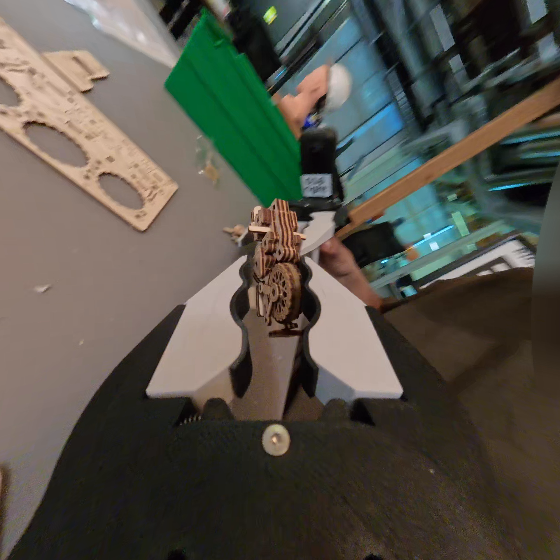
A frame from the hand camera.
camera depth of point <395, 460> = 0.047 metres
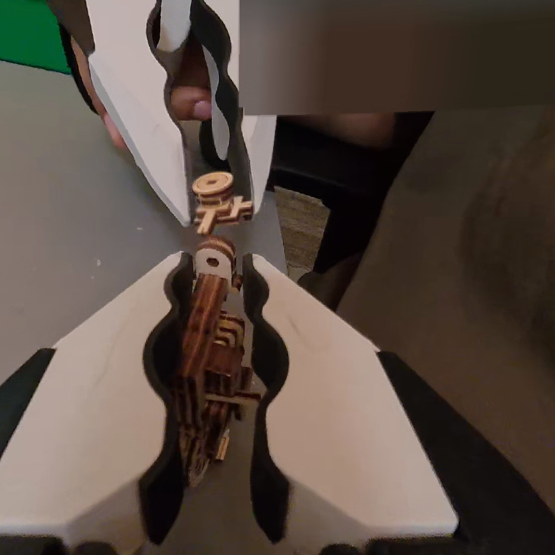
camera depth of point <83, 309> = 0.220 metres
